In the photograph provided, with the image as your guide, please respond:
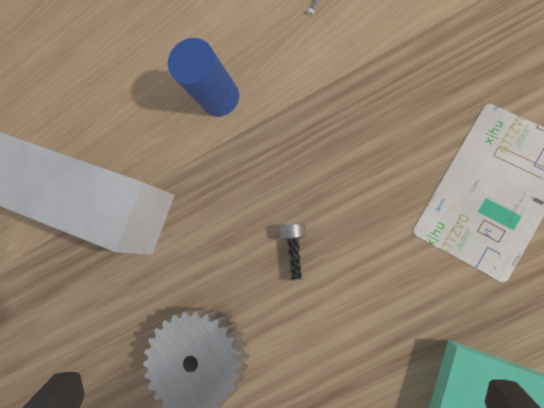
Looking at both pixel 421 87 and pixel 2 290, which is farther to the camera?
pixel 2 290

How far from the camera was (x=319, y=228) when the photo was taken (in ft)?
0.815

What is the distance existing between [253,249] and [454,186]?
0.120m

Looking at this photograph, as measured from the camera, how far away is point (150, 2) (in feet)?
0.967

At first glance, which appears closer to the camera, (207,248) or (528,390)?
(528,390)

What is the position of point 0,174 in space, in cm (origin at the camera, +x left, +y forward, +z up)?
(15.8, 24.7, 1.7)

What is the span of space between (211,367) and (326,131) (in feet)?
0.491

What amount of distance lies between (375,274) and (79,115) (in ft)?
0.732

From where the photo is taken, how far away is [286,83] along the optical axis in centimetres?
26.6

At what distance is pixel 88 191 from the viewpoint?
9.21 inches

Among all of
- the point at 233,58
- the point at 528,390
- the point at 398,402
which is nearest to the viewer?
the point at 528,390

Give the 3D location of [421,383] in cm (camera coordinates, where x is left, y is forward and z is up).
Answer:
(-8.0, 22.6, -9.6)

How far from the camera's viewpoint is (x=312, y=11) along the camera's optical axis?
0.872 feet

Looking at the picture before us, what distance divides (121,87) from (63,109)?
0.150ft

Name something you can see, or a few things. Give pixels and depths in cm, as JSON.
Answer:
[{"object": "card", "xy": [490, 194], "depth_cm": 23.2}, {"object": "cylinder", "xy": [203, 77], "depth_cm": 22.2}, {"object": "gear", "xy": [210, 354], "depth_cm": 22.8}, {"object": "block", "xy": [81, 198], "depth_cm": 23.4}, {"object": "bolt", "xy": [293, 247], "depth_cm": 23.9}]

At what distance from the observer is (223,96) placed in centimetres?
24.9

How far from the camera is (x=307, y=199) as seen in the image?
9.94 inches

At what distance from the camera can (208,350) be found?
0.751 ft
